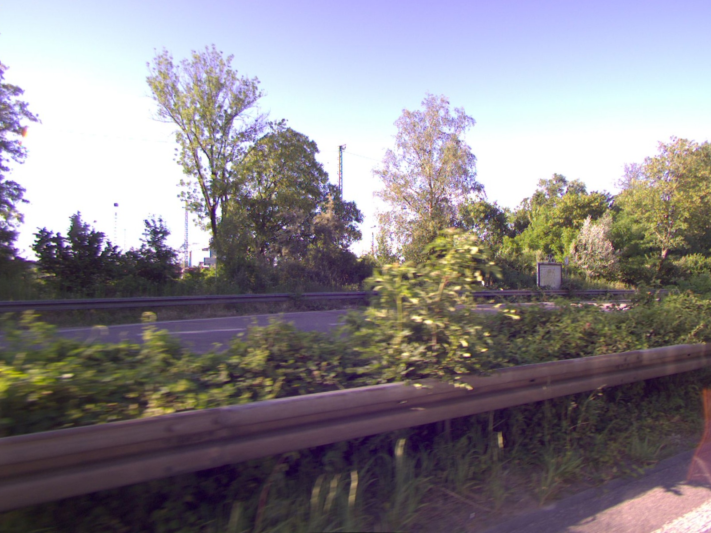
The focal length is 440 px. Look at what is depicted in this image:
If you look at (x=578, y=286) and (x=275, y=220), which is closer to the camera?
(x=578, y=286)

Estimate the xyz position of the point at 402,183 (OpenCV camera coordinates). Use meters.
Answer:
(2.91, -4.92, 26.90)

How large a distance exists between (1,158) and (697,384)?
3738 centimetres

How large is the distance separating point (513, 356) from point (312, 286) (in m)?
18.0

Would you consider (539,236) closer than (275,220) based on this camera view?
No

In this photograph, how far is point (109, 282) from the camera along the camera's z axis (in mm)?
16363

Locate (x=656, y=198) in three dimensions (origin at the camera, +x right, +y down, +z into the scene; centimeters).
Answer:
(2568, -554, 3698)

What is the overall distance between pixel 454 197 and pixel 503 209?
3762 centimetres

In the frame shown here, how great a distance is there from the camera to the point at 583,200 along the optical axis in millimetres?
49705

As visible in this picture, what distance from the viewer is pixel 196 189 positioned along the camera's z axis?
38570 mm

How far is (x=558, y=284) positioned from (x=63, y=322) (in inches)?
1087

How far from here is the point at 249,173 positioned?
35482mm

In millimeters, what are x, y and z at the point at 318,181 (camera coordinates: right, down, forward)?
(-3423, -7510, 40343)

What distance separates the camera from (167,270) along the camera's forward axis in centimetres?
1800

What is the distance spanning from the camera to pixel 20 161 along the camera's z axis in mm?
32356

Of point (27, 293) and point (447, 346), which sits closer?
point (447, 346)

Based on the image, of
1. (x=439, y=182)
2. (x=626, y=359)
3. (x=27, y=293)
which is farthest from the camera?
(x=439, y=182)

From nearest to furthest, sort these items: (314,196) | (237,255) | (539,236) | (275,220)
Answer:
(237,255), (275,220), (314,196), (539,236)

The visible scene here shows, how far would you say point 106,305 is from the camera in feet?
49.5

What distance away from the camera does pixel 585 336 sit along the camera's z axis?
4.43 metres

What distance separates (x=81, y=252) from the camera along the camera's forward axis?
16551mm

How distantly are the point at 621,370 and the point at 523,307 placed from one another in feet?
3.57

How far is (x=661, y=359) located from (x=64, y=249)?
17.7 metres
